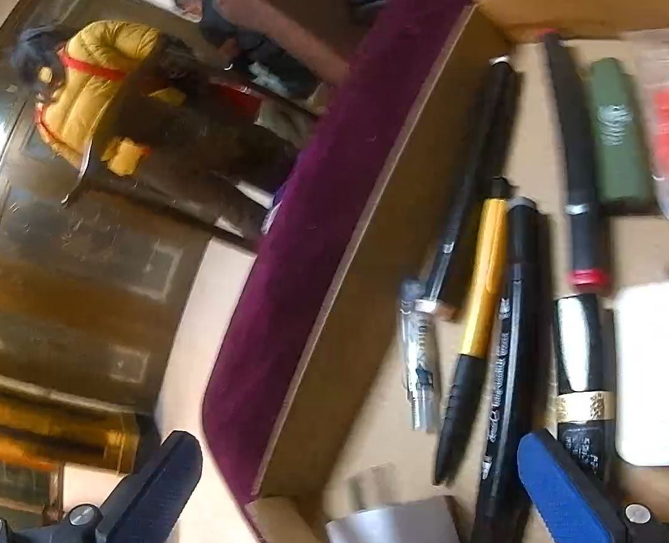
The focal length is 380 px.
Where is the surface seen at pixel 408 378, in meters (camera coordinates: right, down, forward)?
(0.031, 0.044, 0.152)

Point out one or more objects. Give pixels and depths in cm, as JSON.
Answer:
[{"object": "black marker", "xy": [506, 387], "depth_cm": 11.1}, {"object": "yellow-barrelled pen", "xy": [475, 313], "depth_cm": 13.5}]

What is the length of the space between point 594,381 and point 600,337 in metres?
0.015

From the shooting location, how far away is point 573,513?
61mm

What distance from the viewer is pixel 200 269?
2523 mm

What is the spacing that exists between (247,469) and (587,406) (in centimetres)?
21.3

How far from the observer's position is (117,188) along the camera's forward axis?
67.9 cm

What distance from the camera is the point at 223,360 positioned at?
0.976ft

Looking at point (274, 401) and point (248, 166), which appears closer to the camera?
point (274, 401)

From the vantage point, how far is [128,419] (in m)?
2.194

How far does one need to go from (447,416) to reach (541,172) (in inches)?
4.14

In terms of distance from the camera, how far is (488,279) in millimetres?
136

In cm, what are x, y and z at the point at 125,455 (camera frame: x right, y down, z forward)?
(-139.3, 114.4, 200.6)

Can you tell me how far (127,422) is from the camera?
2157 millimetres

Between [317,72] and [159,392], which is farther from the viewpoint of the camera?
[159,392]

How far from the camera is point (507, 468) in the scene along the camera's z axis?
10.1cm

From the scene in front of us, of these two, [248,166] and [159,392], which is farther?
[159,392]

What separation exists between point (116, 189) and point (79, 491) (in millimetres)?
2287
